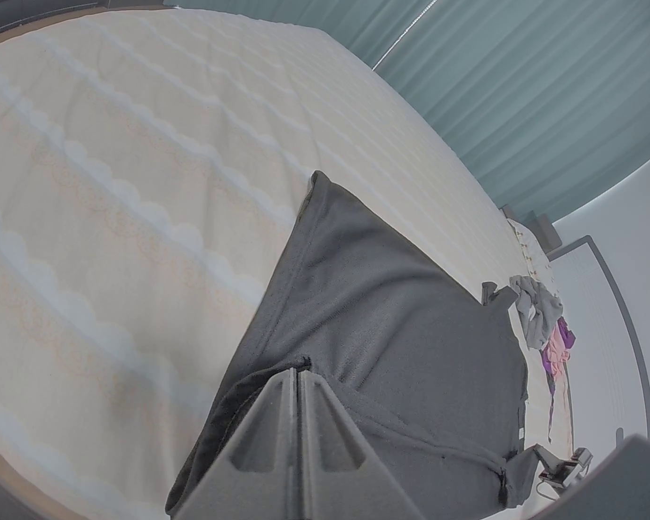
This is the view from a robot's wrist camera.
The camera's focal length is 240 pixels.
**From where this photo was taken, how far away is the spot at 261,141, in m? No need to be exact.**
Estimated at 0.24 metres.

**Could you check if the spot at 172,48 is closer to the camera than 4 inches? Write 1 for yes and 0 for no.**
0

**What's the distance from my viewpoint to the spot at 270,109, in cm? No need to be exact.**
28 centimetres.

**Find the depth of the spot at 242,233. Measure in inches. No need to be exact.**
Around 7 inches.

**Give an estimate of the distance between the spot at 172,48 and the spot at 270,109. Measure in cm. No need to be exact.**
Somewhere around 17 centimetres.

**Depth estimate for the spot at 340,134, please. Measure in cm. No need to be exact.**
About 37 centimetres from the camera.

